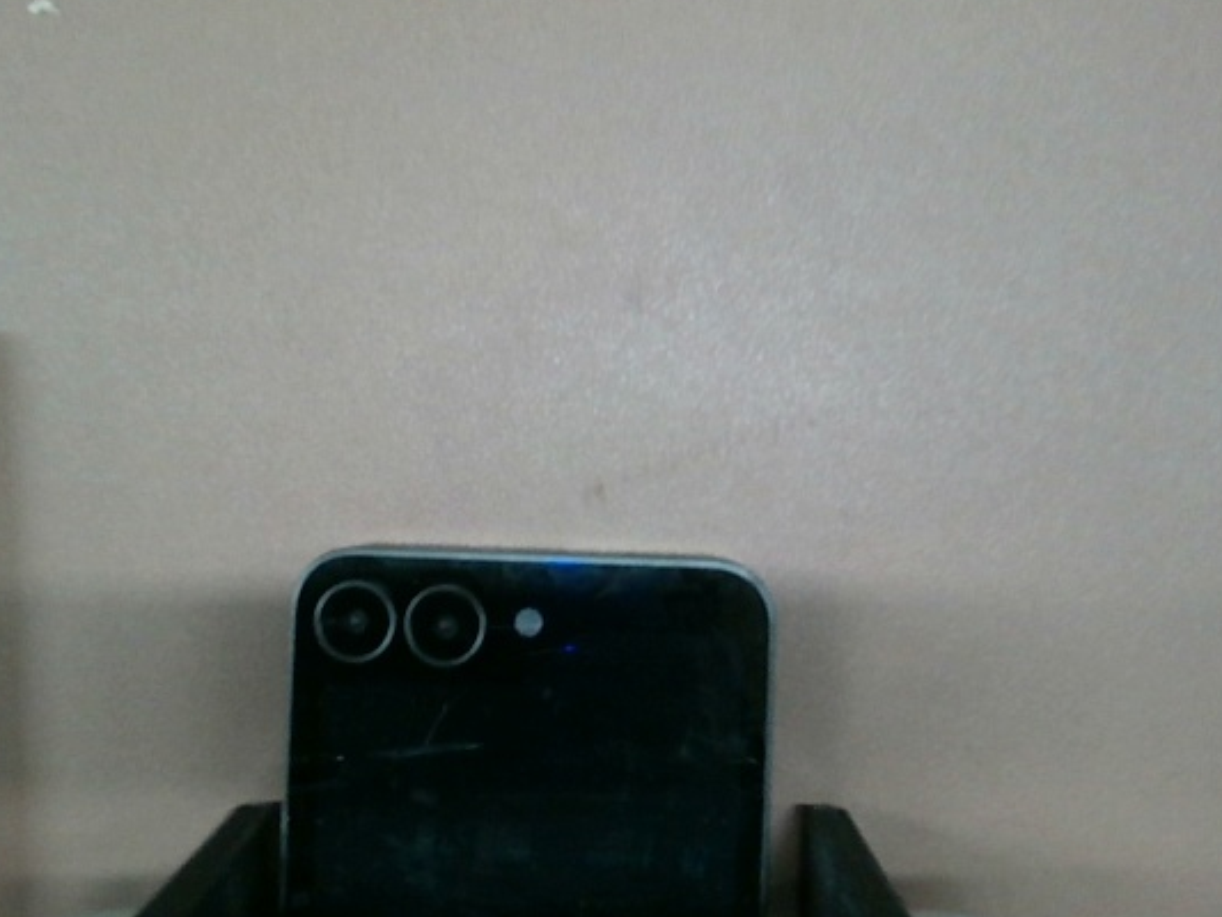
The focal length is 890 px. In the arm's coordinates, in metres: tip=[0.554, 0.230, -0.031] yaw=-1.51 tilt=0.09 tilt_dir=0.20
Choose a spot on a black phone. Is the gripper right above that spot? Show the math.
Black phone: pixel (526, 812)
Where the gripper would land: (545, 825)
Offset right in the image ~ 0.000 m
Offset up in the image ~ 0.015 m
Image right, in the arm's axes = (cos(yaw), sin(yaw)) = (cos(-1.51), sin(-1.51)) = (0.061, -0.998)
Image up, in the arm's axes = (-sin(yaw), cos(yaw)) = (0.998, 0.061)
Move = offset right * image right + offset up * image up = 0.000 * (0.061, -0.998) + 0.015 * (0.998, 0.061) = (0.015, 0.001) m
Goal = tip + move = (0.554, 0.230) + (0.015, 0.001) = (0.569, 0.231) m
Distance to move = sqrt(0.015**2 + 0.001**2) = 0.015 m
Lined up (within 0.02 m)? 0.015 < 0.02, so yes
